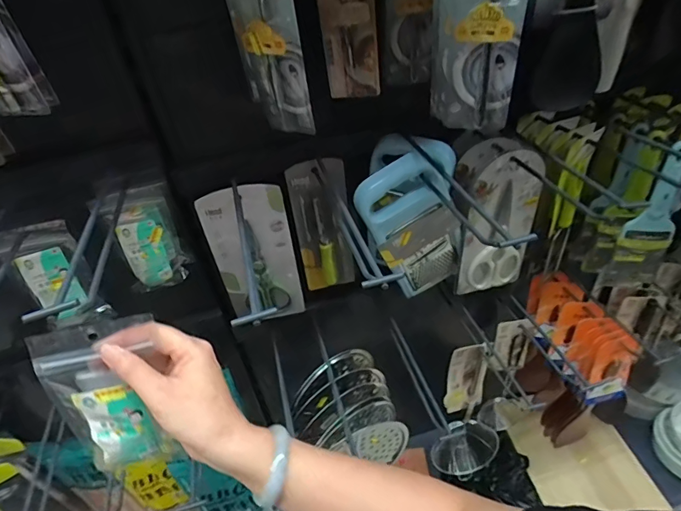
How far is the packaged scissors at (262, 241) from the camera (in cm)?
69.5
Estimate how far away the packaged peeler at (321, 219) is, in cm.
72.4
